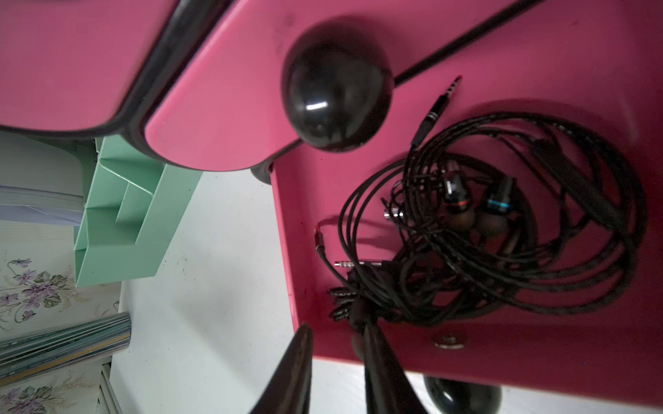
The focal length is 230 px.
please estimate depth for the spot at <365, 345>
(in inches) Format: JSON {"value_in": 3.4}
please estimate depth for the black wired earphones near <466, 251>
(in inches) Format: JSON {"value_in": 4.0}
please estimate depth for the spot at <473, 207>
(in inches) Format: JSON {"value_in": 4.1}
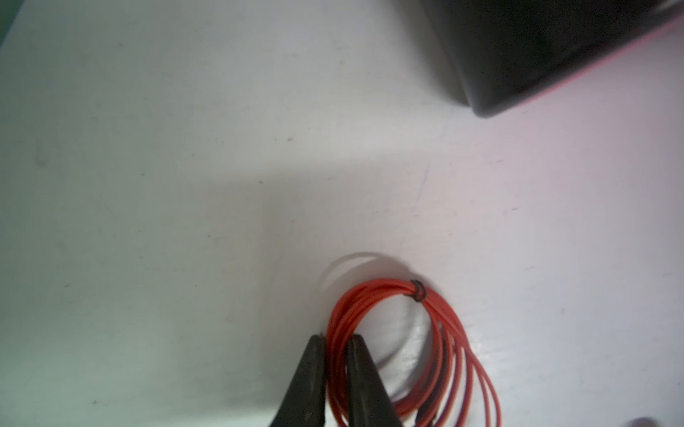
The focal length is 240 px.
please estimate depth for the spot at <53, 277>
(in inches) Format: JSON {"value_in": 3.6}
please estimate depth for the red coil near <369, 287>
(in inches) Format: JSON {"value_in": 3.8}
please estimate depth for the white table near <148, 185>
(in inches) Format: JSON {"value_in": 3.7}
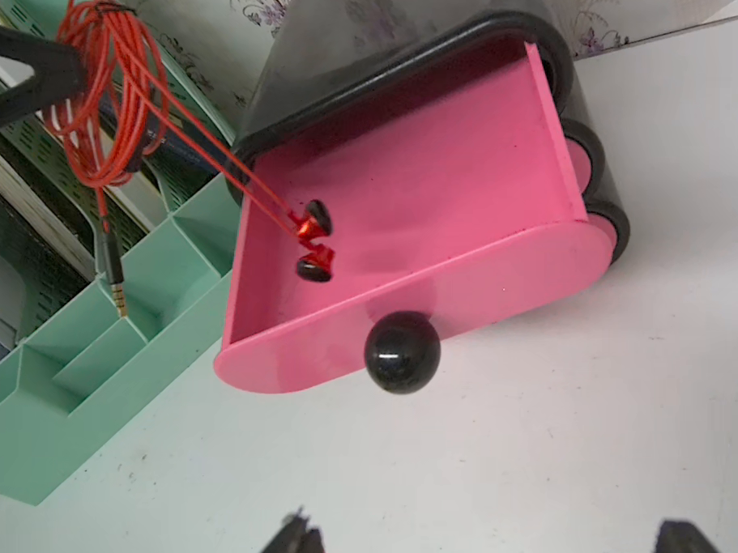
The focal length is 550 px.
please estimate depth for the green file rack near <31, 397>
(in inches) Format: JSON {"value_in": 20.1}
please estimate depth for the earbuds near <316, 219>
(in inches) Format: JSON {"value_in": 11.5}
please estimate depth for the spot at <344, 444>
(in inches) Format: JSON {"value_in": 15.4}
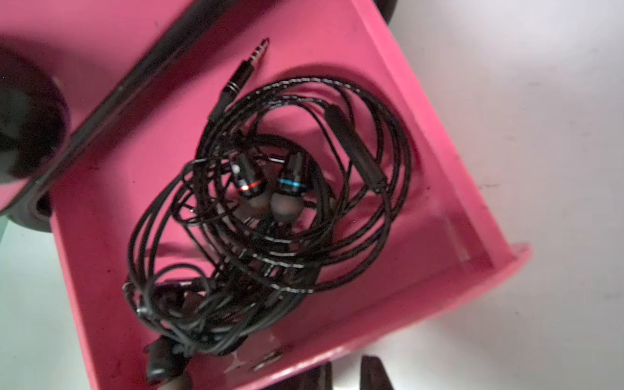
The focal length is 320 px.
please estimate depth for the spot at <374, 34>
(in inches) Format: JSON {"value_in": 3.3}
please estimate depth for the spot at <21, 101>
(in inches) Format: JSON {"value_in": 3.0}
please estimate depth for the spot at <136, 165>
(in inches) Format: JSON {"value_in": 6.8}
